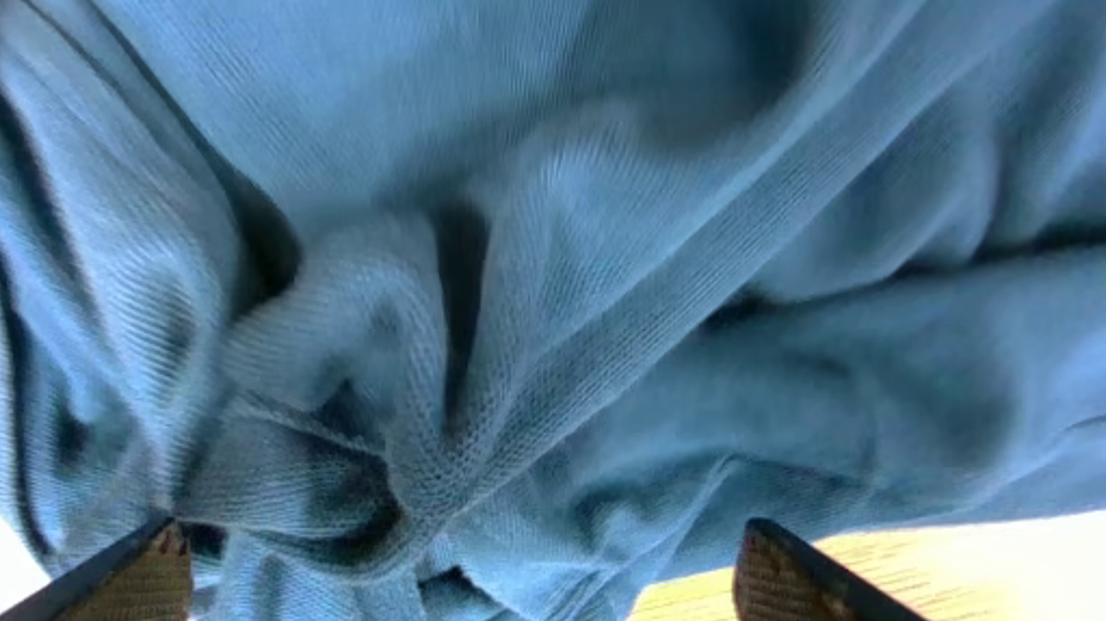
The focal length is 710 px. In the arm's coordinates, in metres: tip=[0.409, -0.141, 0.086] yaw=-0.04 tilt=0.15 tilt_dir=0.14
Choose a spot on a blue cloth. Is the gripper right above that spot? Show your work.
Blue cloth: at (550, 241)
Spot straight below the gripper: (454, 512)
Error right in the image ≈ 0.017 m
Error up in the image ≈ 0.036 m
Image right, in the arm's axes = (cos(yaw), sin(yaw)) = (cos(-0.04), sin(-0.04)) = (0.999, -0.040)
Image up, in the arm's axes = (-sin(yaw), cos(yaw)) = (0.040, 0.999)
Move = error right × image right + error up × image up = 0.017 × (0.999, -0.040) + 0.036 × (0.040, 0.999) = (0.018, 0.035) m
New position = tip + move = (0.409, -0.141) + (0.018, 0.035) = (0.427, -0.106) m
Distance to move = √(0.018² + 0.035²) = 0.039 m
Lined up (within 0.02 m)? 0.039 ≥ 0.02, so no
